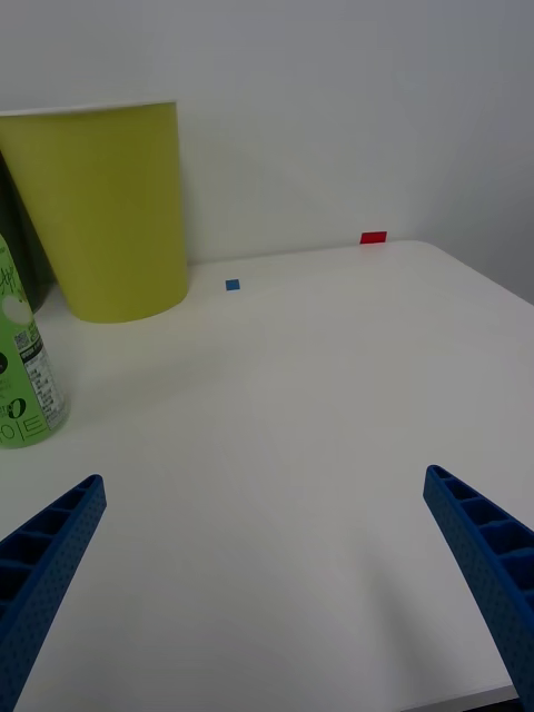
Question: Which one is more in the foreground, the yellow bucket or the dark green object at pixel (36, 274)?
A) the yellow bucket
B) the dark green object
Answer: A)

